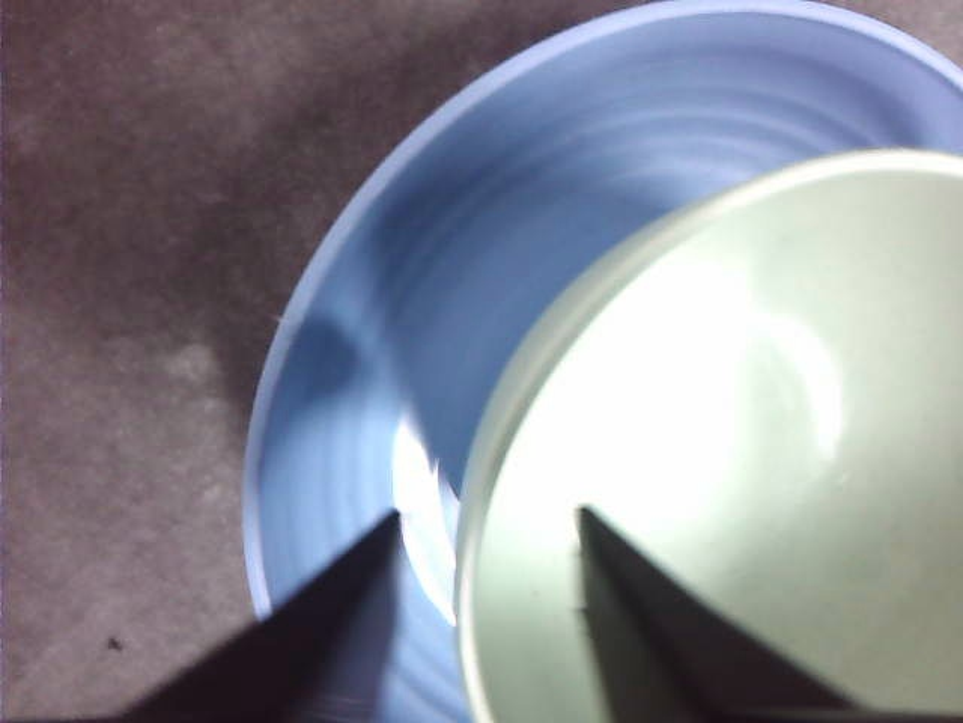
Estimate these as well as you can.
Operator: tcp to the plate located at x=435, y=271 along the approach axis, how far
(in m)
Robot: Roughly 0.038 meters.
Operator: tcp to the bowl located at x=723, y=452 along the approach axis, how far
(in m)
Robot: Roughly 0.043 meters.
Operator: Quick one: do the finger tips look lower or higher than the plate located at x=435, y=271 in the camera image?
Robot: The finger tips are lower in the camera image.
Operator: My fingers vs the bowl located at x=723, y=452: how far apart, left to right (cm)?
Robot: 5.5 centimeters right or so.
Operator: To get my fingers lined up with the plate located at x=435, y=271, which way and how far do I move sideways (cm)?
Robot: About 1.3 centimeters left.
